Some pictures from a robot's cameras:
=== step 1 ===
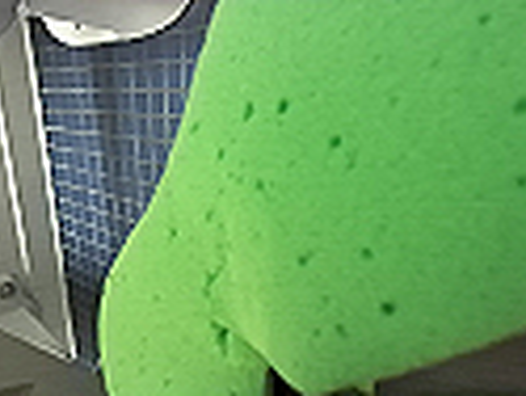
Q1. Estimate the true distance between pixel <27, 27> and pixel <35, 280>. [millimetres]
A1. Roughly 707 mm

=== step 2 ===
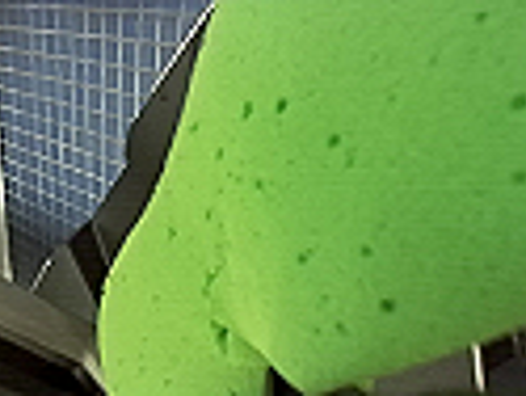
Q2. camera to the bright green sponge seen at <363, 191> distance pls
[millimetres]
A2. Roughly 64 mm

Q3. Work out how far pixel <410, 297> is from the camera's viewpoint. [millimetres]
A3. Roughly 66 mm

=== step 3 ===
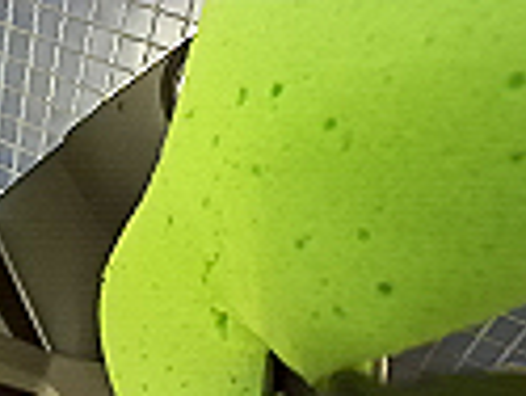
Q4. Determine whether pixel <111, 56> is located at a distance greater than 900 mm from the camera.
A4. No

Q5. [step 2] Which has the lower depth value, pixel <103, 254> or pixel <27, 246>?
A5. Pixel <103, 254>

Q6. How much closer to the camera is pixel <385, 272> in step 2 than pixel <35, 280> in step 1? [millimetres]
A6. 976 mm

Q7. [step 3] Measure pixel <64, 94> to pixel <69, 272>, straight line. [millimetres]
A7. Roughly 352 mm

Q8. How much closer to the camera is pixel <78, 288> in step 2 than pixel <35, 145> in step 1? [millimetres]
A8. 495 mm

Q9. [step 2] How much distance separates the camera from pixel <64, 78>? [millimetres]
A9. Roughly 795 mm

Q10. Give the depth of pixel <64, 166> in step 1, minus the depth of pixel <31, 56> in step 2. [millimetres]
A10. 127 mm

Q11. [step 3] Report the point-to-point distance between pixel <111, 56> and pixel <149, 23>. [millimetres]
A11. Roughly 84 mm

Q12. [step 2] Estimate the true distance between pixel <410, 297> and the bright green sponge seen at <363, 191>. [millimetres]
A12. Roughly 21 mm

